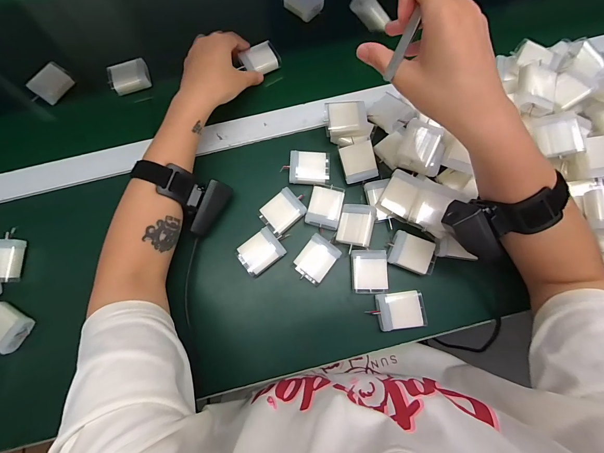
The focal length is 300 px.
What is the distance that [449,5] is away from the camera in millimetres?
211

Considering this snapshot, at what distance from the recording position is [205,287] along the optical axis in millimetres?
358

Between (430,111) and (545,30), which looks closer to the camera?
(430,111)

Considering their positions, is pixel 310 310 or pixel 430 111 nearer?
pixel 430 111

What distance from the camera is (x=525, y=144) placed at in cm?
25.1

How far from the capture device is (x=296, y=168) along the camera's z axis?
38.3cm

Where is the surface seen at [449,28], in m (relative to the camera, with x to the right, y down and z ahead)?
(0.106, -0.142, 0.214)

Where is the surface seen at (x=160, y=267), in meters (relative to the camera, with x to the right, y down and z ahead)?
(-0.149, 0.043, 0.313)

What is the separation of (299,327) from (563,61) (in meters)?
0.47

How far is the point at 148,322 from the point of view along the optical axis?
25.1 cm

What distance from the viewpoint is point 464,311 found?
0.36 meters

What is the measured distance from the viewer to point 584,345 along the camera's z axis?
242mm

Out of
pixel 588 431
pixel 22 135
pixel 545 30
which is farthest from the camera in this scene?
pixel 545 30

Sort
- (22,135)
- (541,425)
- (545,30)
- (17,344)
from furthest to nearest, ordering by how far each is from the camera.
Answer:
1. (545,30)
2. (22,135)
3. (17,344)
4. (541,425)

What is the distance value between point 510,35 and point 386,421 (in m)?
2.11

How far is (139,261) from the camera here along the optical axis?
0.984 ft

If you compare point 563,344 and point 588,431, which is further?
point 563,344

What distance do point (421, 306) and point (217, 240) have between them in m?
0.26

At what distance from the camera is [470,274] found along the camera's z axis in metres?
0.36

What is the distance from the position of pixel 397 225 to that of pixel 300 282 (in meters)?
0.14

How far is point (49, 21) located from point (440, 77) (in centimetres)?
187.7

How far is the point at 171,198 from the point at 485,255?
0.33 meters

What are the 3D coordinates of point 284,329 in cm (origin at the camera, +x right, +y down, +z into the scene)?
(-2.1, 12.6, 36.5)
